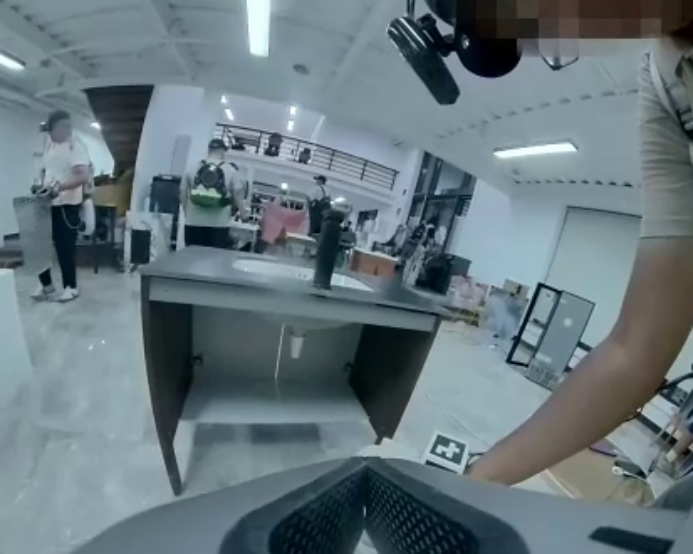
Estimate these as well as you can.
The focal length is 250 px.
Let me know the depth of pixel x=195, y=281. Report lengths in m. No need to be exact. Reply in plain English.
0.50 m, roughly.
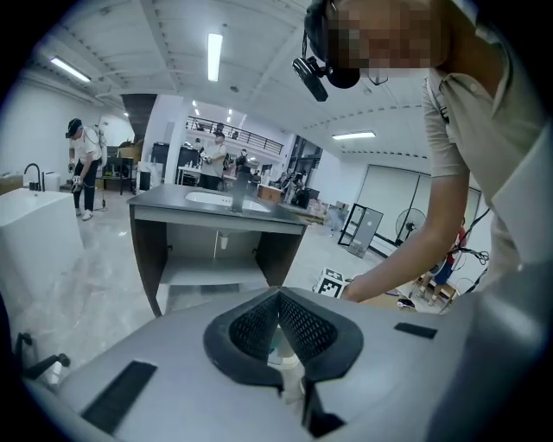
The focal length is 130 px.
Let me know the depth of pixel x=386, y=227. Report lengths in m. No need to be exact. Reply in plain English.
3.08 m, roughly.
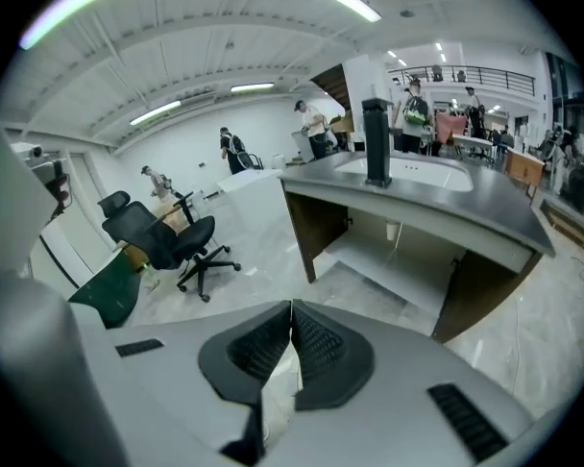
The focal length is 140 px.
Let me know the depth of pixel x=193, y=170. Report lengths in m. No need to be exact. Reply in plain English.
3.51 m, roughly.
